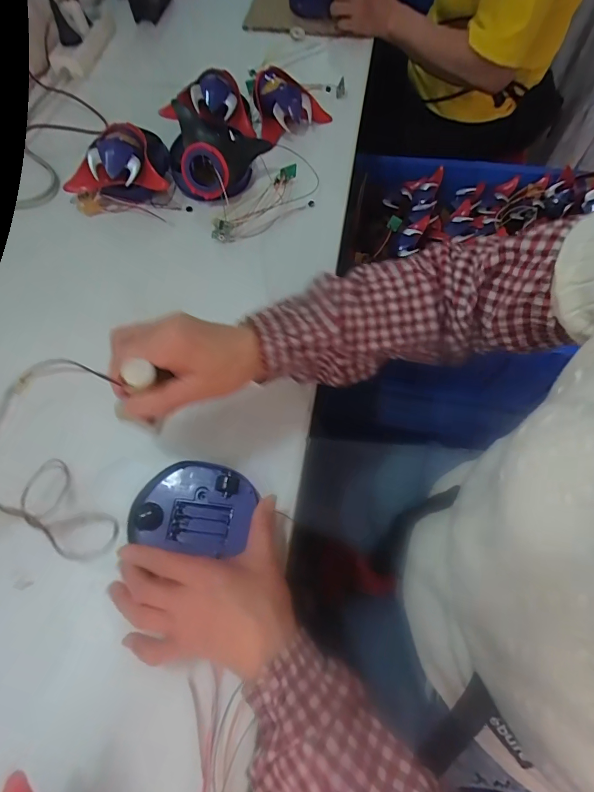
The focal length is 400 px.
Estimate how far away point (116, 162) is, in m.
0.508
